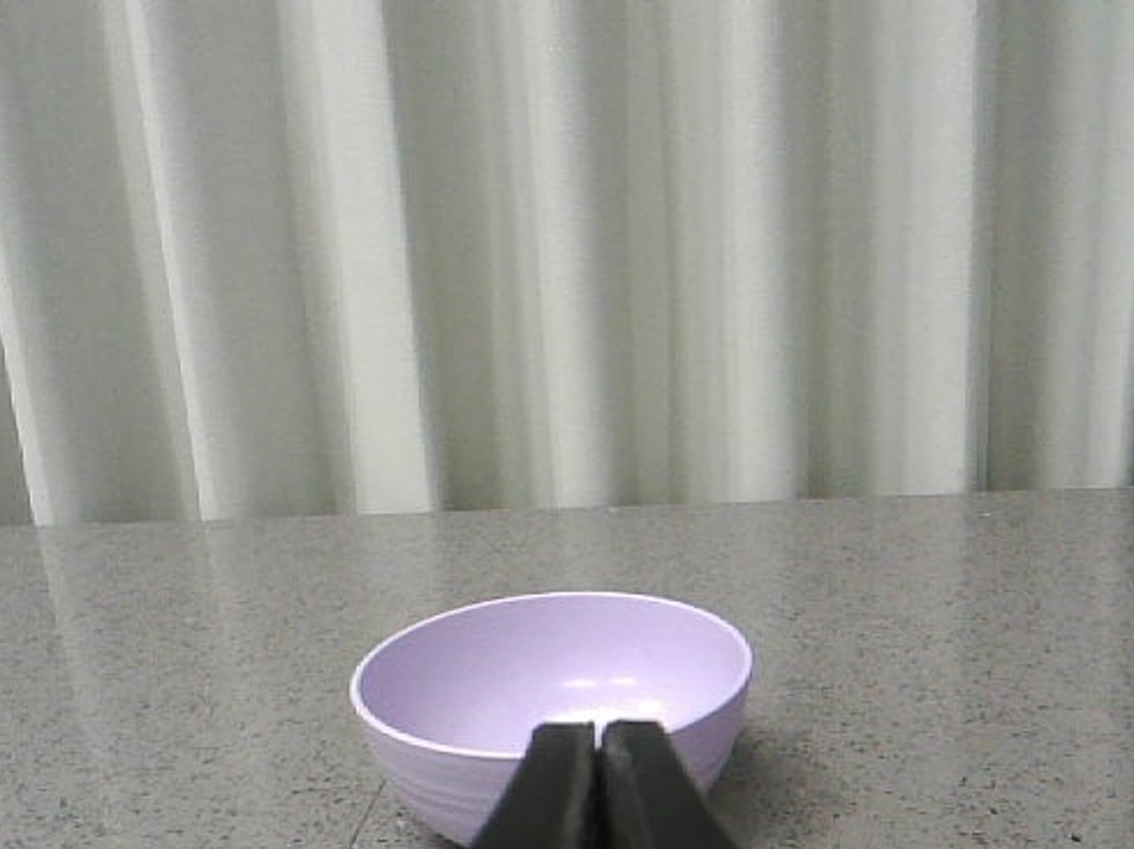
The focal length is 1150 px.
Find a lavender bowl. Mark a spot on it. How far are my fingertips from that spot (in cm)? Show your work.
Where the fingertips would meet: pixel (601, 805), depth ≈ 12.0 cm
Lavender bowl: pixel (450, 695), depth ≈ 42.0 cm
Forward = object depth - fingertip depth = 42.0 - 12.0 = 30.0 cm
Right of the fingertips ≈ -5.5 cm
Down from the fingertips ≈ 3.4 cm
Total distance = √(forward² + right² + down²) = √(30.0² + (-5.5)² + 3.4²) = 30.7 cm
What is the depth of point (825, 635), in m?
0.538
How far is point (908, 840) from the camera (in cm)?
37.0
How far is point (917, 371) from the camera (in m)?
0.760
